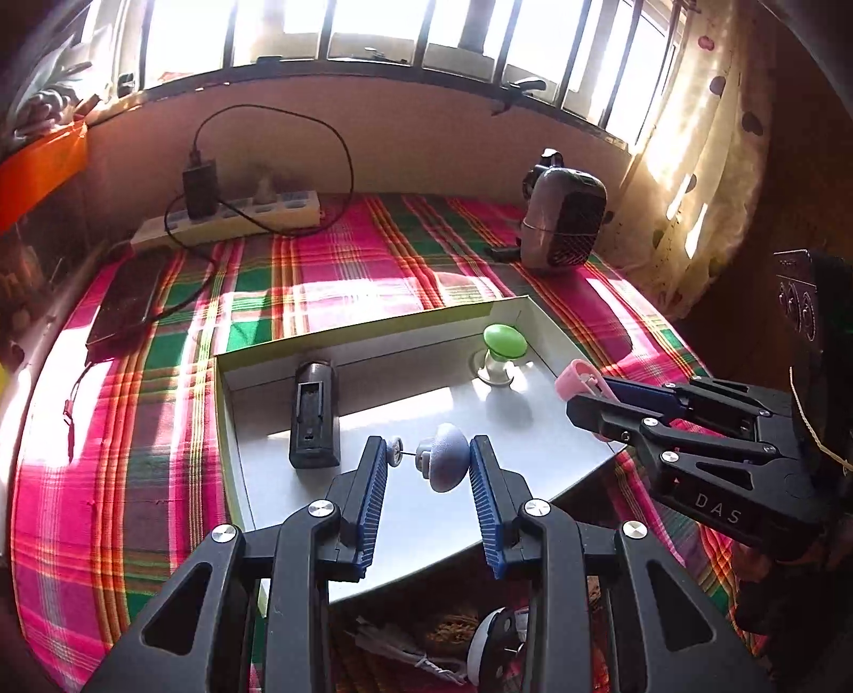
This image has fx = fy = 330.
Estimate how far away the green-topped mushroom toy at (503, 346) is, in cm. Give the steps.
Real size ~ 4.5 cm
Edges: (498, 385), (507, 325)
Size in the image = sqrt((507 - 498)**2 + (385 - 325)**2) = 61 px
Depth = focal length * real size / size in the image = 330 * 4.5 / 61 = 24.3 cm
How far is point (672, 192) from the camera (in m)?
0.517
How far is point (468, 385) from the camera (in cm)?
23.5
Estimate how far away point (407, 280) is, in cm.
31.5
